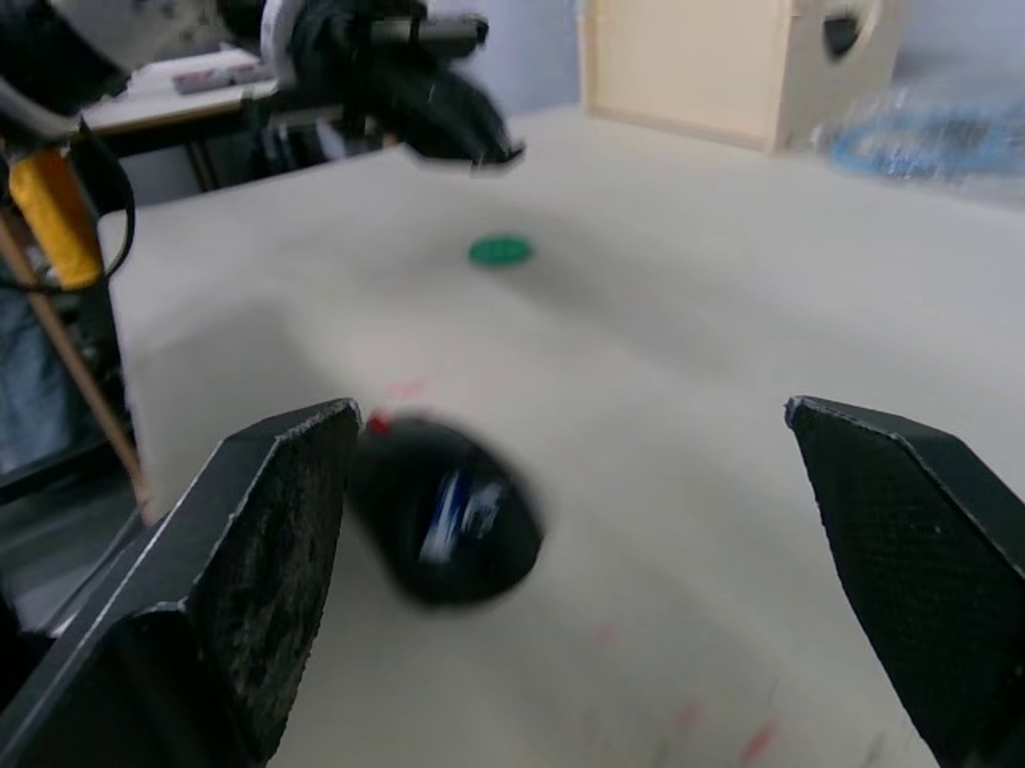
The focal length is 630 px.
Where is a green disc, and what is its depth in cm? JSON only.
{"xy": [500, 250], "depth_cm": 46.4}
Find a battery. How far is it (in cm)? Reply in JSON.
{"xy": [460, 516], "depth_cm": 23.1}
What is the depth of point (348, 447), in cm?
9.7
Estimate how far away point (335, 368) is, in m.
0.359
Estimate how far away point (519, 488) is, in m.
0.244
